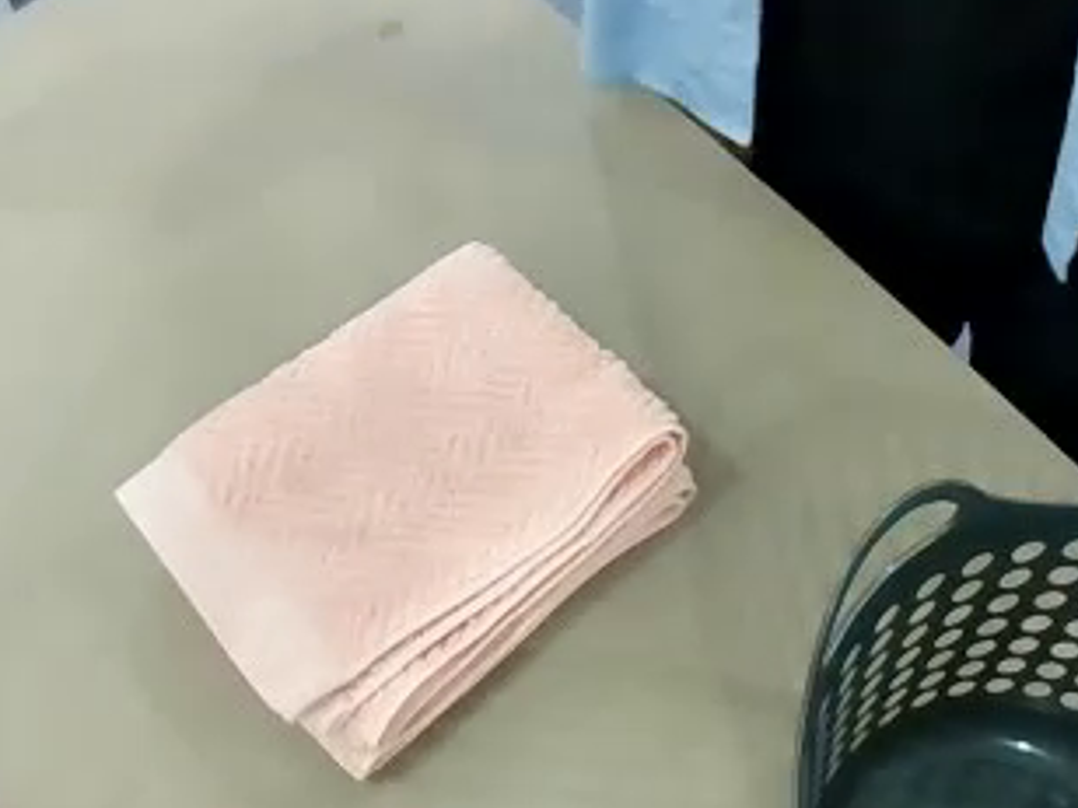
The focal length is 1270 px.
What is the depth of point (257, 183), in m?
0.768
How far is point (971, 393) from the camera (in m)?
0.727
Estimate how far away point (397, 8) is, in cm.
84.4
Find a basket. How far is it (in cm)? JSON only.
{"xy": [1065, 683], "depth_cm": 58.7}
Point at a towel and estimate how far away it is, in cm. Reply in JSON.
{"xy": [397, 501], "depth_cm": 62.6}
